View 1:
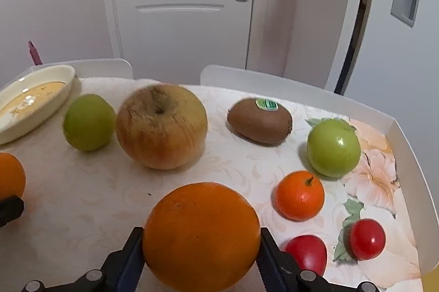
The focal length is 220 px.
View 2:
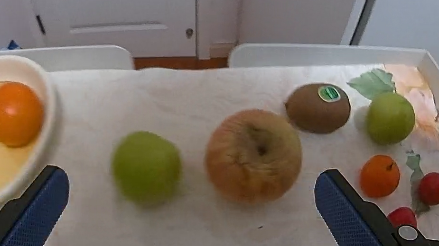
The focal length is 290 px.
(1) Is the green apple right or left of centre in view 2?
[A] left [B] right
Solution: A
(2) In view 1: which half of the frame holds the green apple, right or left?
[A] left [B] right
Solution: B
